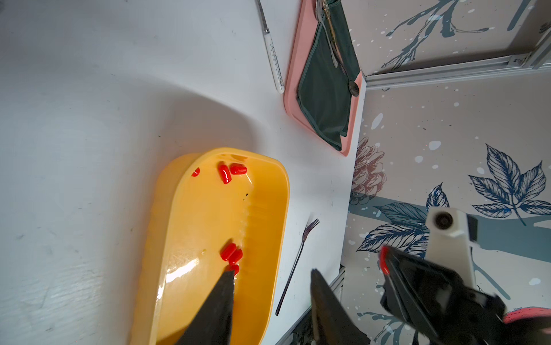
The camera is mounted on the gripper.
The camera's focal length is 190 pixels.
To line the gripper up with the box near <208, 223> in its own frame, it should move 8 cm left and 8 cm down.
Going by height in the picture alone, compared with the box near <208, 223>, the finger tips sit lower.
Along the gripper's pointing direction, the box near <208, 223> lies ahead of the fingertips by 13 cm.
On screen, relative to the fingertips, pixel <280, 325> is lower.
